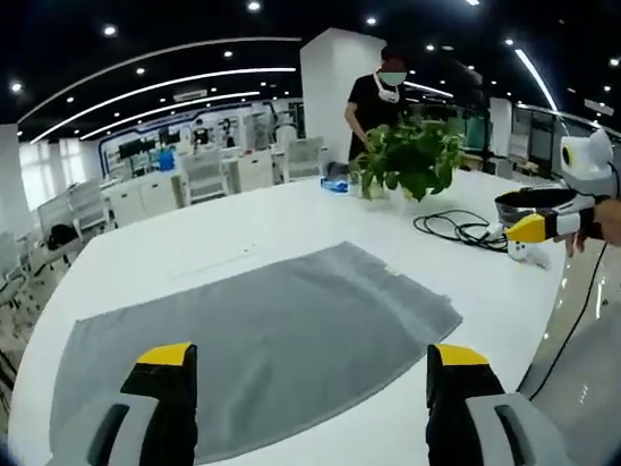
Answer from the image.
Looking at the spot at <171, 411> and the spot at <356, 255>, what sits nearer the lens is the spot at <171, 411>.
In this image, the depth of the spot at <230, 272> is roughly 50cm.
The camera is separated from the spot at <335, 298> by 41cm.
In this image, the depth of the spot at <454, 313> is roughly 33cm.
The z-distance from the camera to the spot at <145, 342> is 31cm.
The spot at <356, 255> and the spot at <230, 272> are 28cm apart.
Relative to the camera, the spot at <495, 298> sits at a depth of 34cm.
